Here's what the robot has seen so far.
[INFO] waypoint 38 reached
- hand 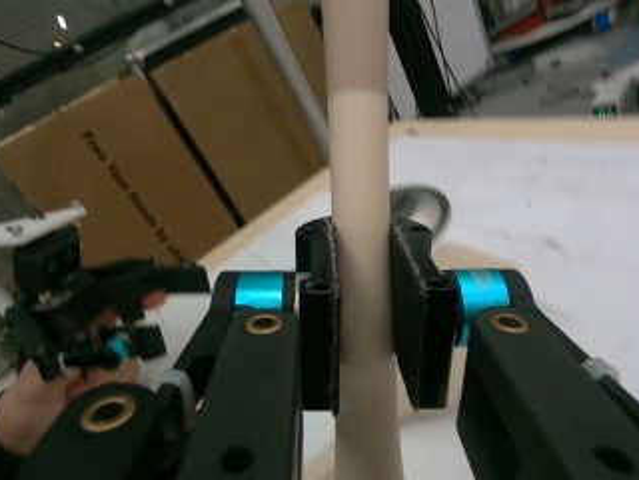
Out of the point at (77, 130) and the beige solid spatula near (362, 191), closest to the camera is the beige solid spatula near (362, 191).
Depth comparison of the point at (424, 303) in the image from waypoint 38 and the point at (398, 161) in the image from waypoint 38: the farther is the point at (398, 161) in the image from waypoint 38.
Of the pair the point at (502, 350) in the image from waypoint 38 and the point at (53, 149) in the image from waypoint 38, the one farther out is the point at (53, 149) in the image from waypoint 38.
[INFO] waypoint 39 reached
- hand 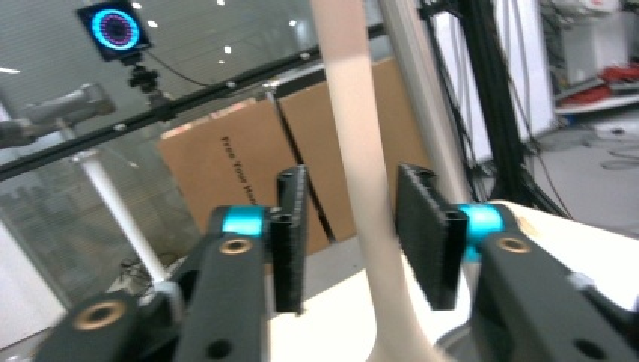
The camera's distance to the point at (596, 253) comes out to 35.6 centimeters.
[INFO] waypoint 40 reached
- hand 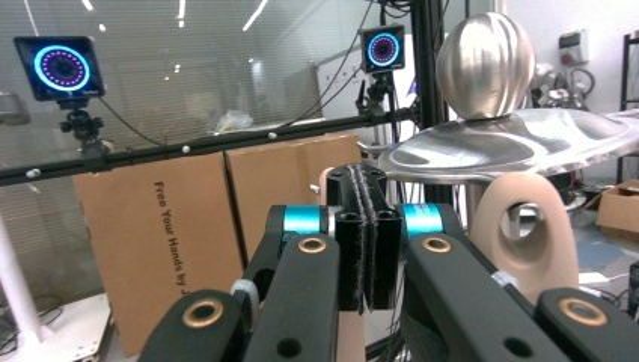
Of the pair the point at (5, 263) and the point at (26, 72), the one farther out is the point at (5, 263).
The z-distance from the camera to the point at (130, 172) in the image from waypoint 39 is 243.9 centimeters.
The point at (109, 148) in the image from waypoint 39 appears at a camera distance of 237.7 centimeters.
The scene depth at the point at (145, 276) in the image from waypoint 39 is 214.3 centimeters.
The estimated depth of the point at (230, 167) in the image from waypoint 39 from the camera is 171.2 centimeters.
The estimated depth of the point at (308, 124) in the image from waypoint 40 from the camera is 102.5 centimeters.
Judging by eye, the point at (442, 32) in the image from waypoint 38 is 219.2 centimeters from the camera.
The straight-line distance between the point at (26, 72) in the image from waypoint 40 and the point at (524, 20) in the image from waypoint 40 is 344.0 centimeters.
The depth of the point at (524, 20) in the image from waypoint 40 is 284.5 centimeters.
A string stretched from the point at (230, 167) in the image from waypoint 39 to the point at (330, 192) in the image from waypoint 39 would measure 56.6 centimeters.
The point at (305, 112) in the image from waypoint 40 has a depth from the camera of 261.7 centimeters.
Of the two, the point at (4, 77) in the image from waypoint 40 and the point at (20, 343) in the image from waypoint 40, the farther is the point at (4, 77) in the image from waypoint 40.
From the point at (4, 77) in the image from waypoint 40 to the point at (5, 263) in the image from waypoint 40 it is 114.2 centimeters.
